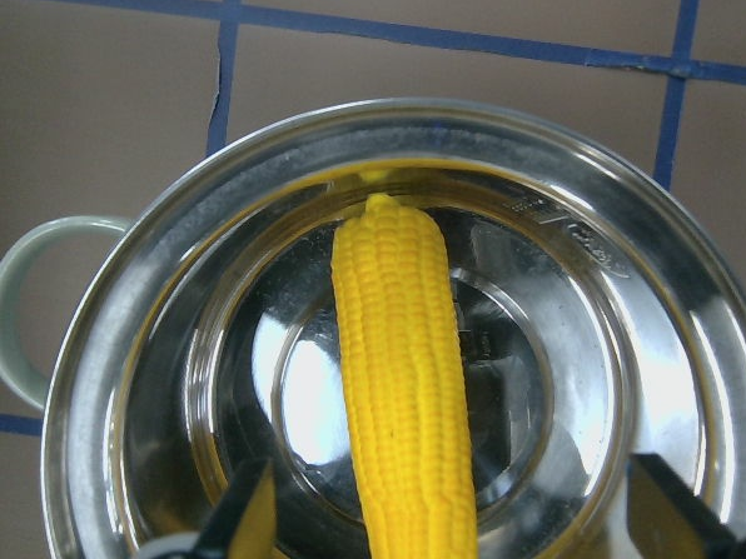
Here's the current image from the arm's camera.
claw tip to the pot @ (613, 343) distance = 12.2 centimeters
